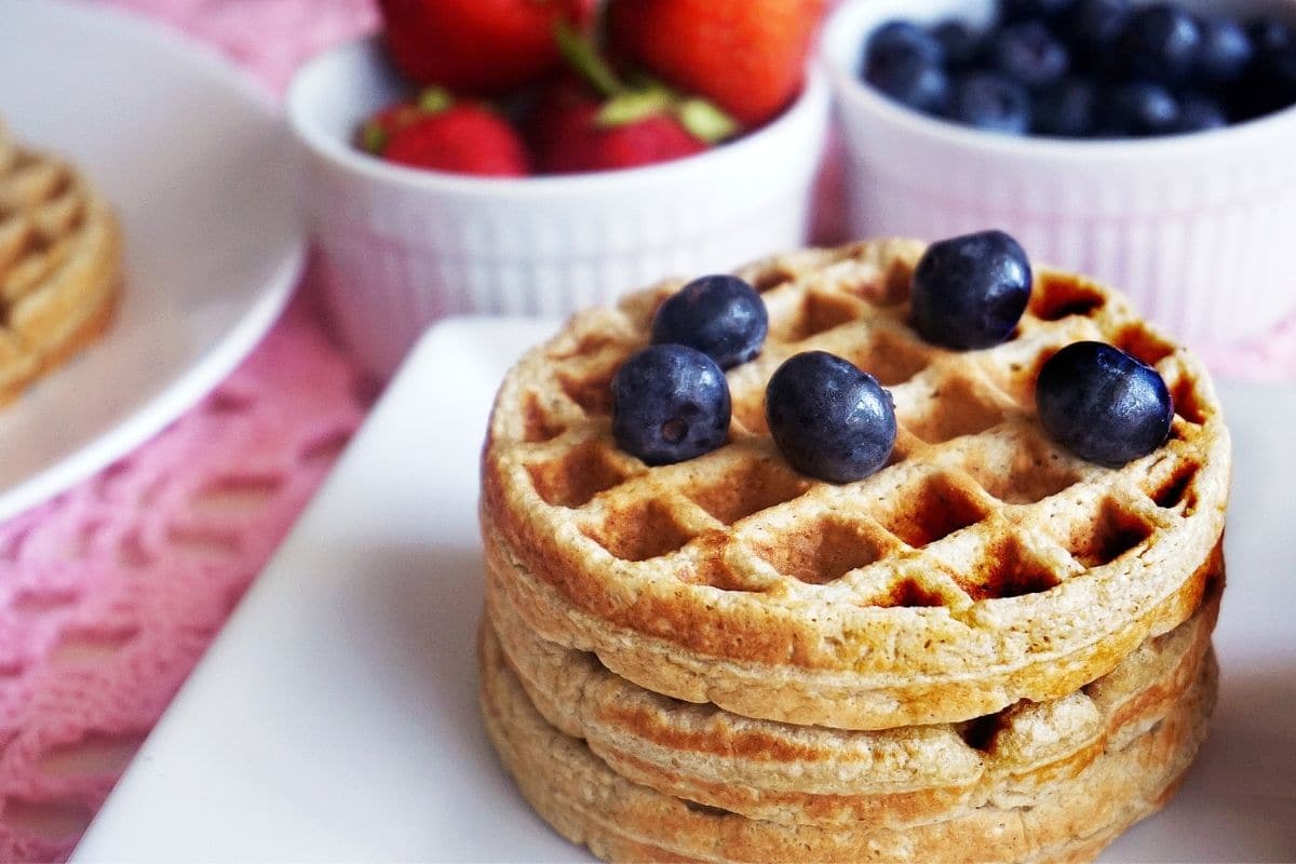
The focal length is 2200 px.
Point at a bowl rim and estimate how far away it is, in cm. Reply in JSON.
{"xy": [545, 186], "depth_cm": 36.2}
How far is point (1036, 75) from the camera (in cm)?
38.1
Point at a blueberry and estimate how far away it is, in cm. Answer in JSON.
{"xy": [1103, 403], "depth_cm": 27.6}
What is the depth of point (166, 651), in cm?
32.5
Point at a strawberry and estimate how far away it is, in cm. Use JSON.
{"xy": [616, 119], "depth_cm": 37.4}
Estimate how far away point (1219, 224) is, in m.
0.365
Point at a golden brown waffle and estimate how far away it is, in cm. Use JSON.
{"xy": [864, 552], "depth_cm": 27.4}
